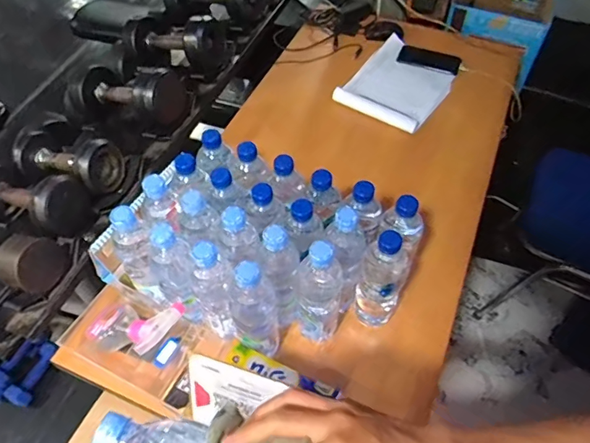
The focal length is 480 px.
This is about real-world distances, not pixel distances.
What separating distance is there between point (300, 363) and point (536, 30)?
52.86 inches

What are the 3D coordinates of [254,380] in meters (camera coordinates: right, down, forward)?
(-0.049, 0.193, 0.575)

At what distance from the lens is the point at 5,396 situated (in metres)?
1.563

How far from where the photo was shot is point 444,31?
57.30 inches

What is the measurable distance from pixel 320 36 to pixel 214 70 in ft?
1.373

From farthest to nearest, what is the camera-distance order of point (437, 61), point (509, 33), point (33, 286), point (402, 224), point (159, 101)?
point (509, 33)
point (437, 61)
point (159, 101)
point (33, 286)
point (402, 224)

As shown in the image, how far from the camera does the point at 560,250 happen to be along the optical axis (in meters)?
1.726

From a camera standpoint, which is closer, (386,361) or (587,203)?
(386,361)

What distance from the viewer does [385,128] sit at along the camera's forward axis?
114.1cm

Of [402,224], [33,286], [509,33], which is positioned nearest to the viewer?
[402,224]

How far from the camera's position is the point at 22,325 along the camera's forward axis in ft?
2.668

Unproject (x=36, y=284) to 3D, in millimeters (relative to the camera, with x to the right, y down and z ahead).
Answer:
(-445, 108, 820)

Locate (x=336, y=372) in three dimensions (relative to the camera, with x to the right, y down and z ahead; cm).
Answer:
(6.8, 24.6, 77.4)

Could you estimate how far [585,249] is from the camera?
1697 millimetres

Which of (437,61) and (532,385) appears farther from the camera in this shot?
(532,385)

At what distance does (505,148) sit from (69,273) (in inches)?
56.06

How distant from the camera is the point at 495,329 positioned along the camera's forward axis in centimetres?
173.6

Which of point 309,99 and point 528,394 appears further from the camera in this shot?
point 528,394

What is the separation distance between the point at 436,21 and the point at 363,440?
141.2 cm

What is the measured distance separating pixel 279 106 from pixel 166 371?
701 millimetres

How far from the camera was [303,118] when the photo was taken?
1177 millimetres

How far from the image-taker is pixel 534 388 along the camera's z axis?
1.616 meters

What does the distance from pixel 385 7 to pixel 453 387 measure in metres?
1.273
